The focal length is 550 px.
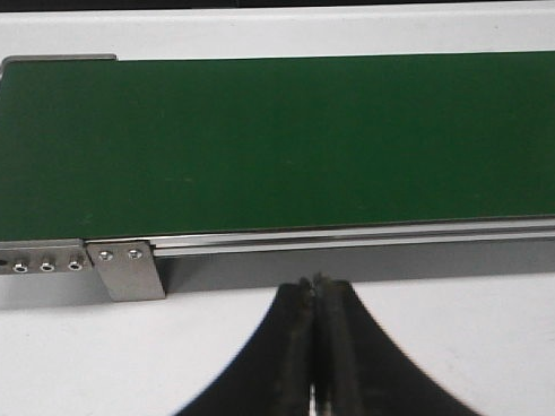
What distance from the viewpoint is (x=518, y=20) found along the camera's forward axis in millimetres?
545

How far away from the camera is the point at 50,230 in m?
0.32

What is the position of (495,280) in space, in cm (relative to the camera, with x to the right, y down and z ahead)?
(15.0, 5.0, 37.7)

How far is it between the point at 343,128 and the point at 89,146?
161 mm

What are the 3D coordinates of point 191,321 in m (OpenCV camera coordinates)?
(-0.055, 0.072, 0.361)

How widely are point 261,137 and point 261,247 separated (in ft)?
0.25

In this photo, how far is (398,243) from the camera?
1.102 ft

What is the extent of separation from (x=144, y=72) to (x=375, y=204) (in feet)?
0.62

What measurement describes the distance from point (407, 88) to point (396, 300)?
14.8 cm

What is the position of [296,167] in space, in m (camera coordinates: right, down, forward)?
(0.012, -0.025, 0.345)

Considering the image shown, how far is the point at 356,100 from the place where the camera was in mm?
380

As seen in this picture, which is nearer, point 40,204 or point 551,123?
point 40,204

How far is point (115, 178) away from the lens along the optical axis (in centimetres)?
34.0

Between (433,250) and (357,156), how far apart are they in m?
0.10

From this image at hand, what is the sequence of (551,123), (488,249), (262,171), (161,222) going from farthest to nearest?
(488,249) > (551,123) > (262,171) > (161,222)

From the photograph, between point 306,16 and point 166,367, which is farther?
point 306,16

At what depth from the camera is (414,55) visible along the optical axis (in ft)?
1.33

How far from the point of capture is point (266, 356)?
8.7cm

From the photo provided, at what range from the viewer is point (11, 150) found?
352 mm

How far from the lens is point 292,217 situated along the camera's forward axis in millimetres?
322

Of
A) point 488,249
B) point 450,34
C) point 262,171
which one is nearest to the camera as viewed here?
point 262,171

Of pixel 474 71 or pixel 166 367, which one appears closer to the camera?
pixel 166 367

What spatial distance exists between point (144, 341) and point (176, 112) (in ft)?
0.49
